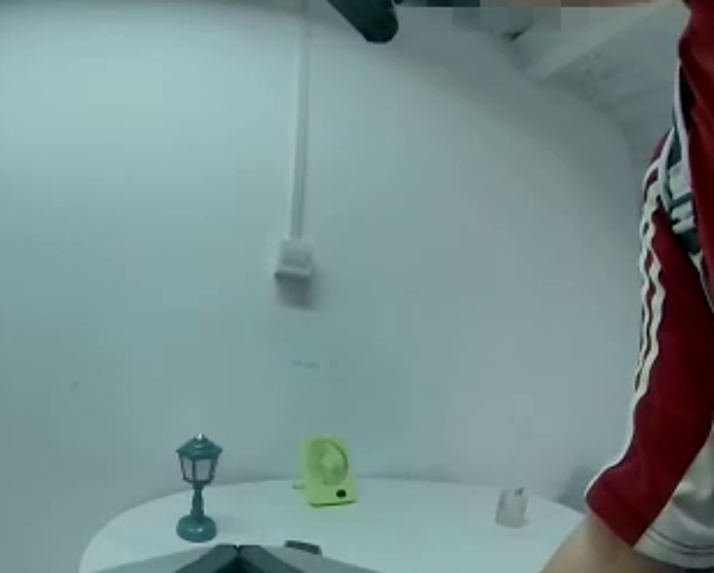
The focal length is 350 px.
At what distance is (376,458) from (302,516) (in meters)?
0.389

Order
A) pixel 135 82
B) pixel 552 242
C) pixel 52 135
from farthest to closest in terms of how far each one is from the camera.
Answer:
pixel 552 242, pixel 135 82, pixel 52 135

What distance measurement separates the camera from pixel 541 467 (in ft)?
4.392

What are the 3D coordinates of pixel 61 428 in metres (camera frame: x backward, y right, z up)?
(-0.600, -0.715, -0.325)

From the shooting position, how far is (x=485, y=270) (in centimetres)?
127.9

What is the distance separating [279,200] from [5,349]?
0.833 m

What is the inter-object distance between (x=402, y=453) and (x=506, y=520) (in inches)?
14.72

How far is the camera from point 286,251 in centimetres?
91.4

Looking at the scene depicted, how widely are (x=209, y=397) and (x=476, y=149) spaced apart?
126.4cm

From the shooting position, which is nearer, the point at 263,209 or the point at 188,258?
the point at 188,258

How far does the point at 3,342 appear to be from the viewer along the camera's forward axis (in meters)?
0.565

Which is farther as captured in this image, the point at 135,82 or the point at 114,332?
the point at 135,82

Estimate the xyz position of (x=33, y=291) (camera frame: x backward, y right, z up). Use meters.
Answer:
(-0.628, -0.776, 0.035)

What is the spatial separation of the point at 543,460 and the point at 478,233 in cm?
93.9

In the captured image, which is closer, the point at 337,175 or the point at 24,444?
the point at 24,444

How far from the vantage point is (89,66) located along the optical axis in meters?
0.785

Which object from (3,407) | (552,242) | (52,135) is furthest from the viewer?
(552,242)

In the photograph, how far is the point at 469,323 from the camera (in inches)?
47.69

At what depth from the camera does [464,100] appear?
1384mm

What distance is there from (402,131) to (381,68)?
0.823 feet

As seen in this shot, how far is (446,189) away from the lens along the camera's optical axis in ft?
4.099

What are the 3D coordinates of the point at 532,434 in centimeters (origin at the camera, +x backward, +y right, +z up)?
(-131.9, 72.0, -53.9)

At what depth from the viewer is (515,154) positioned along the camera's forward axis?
1.469m
